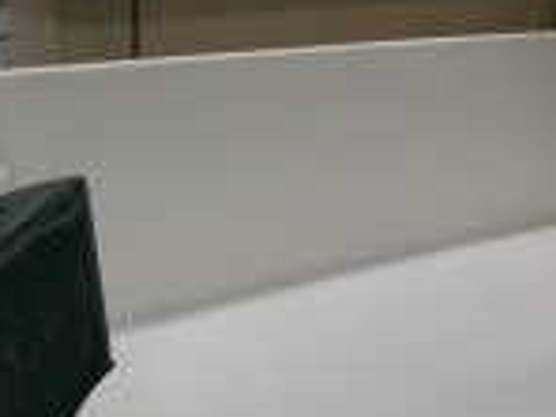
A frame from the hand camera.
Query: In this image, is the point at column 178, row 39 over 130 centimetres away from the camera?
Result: Yep
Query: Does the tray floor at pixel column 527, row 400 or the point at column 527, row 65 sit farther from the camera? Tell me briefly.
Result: The point at column 527, row 65, I'd say.
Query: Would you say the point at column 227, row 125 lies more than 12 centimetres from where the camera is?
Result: Yep
